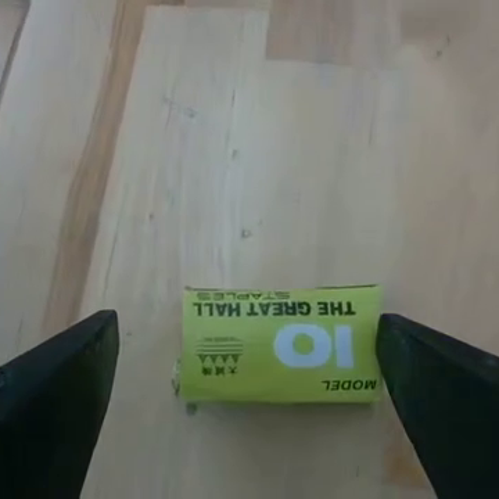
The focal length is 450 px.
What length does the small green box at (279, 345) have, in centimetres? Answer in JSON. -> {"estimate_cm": 4.5}
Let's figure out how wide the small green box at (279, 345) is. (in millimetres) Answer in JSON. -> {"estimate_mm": 26}
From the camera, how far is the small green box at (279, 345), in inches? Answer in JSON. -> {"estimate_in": 4.2}
